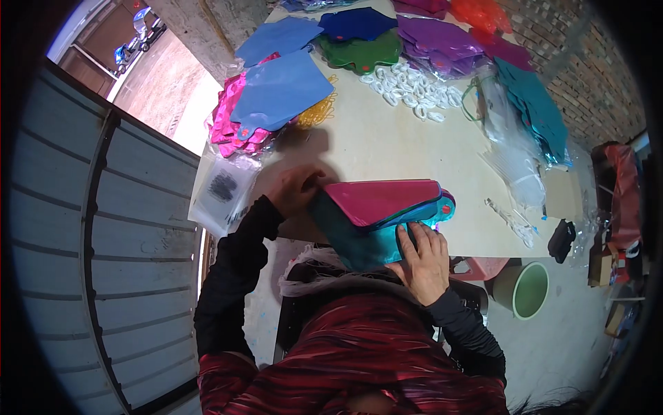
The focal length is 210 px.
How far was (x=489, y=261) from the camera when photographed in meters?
0.606

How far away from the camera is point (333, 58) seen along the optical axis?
413mm

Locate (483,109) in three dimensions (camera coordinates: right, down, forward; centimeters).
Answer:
(34.4, -22.5, 36.7)

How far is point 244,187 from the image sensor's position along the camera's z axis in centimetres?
40.8

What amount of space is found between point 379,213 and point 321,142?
0.184 metres

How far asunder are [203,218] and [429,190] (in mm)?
472

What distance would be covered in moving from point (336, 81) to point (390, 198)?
0.998ft

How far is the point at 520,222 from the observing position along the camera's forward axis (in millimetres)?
324

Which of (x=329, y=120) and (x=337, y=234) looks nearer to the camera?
(x=337, y=234)

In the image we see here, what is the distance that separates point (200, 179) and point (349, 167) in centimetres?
35.8

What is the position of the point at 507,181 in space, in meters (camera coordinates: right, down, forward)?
(0.357, -0.053, 0.333)

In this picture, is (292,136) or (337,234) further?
(292,136)

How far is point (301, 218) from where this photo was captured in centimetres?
39.3

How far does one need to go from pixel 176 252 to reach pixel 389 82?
141.8cm

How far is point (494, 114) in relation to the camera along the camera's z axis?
0.334m

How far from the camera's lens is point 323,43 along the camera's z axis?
1.441 feet

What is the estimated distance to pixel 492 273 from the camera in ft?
1.966

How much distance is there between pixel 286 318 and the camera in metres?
0.490

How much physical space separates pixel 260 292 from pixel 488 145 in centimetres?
139.6

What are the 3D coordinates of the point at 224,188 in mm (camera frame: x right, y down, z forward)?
(-246, -39, 418)
